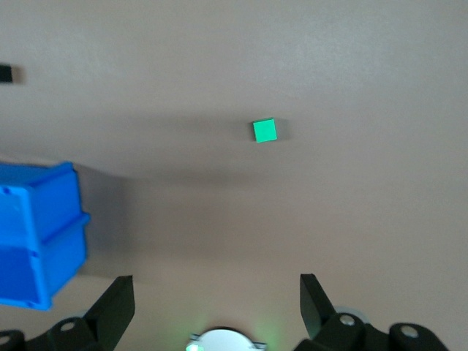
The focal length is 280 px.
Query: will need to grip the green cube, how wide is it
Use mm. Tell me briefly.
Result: Roughly 37 millimetres.
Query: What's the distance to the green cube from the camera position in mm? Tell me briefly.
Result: Its depth is about 492 millimetres.
